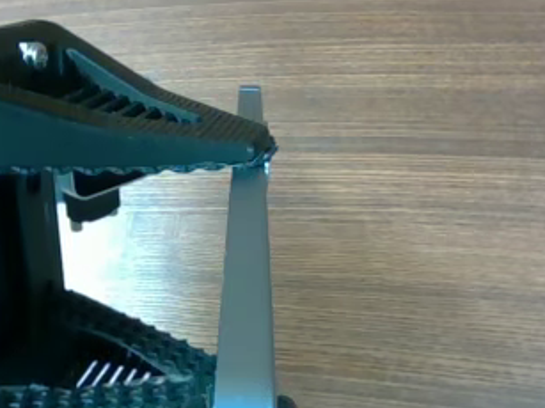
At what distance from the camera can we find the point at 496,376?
1.193 feet

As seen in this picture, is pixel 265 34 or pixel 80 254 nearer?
pixel 80 254

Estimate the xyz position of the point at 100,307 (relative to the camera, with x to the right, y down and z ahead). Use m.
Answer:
(-0.060, 0.036, 0.196)

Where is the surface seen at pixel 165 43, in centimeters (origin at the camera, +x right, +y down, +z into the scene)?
(-9.0, -13.5, 48.3)

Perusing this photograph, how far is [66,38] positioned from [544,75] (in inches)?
14.75

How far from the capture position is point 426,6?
0.461m

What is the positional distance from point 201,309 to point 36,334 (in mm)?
227

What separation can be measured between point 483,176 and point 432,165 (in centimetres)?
3.5

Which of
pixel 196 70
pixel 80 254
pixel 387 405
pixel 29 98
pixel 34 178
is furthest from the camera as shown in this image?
pixel 196 70

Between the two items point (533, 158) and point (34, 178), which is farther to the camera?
point (533, 158)

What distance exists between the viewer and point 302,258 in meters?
0.406

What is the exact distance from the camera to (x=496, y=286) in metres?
0.383

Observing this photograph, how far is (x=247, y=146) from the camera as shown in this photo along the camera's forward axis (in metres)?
0.129

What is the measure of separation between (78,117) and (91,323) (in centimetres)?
9.0

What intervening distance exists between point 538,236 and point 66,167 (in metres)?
0.349

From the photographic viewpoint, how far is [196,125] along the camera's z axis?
13.5 centimetres

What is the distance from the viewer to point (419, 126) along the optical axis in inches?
16.83

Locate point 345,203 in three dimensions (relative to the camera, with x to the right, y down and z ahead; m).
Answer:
(0.051, -0.001, 0.415)

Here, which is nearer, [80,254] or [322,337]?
[322,337]

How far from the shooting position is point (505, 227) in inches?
15.54

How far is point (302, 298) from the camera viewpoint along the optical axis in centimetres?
39.6

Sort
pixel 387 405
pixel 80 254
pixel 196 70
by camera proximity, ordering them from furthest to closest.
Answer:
pixel 196 70 > pixel 80 254 > pixel 387 405

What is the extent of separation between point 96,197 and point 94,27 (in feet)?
1.114
